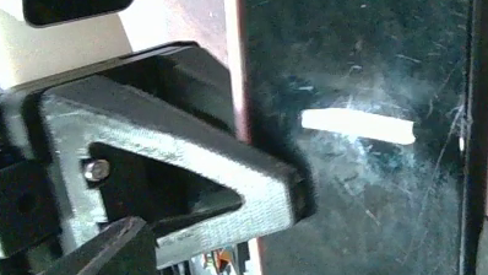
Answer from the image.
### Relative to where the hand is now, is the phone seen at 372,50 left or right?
right

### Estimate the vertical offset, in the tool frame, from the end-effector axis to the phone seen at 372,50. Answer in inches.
1.4 up

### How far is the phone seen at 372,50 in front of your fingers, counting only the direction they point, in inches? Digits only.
0.7

